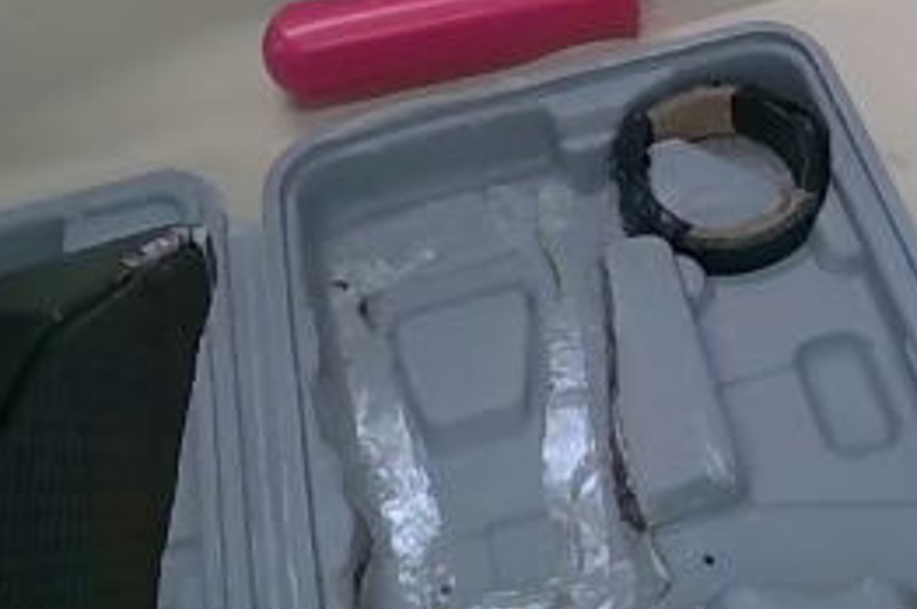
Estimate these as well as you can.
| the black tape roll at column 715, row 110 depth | 29.2 cm |
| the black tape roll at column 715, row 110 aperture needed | 4.3 cm |
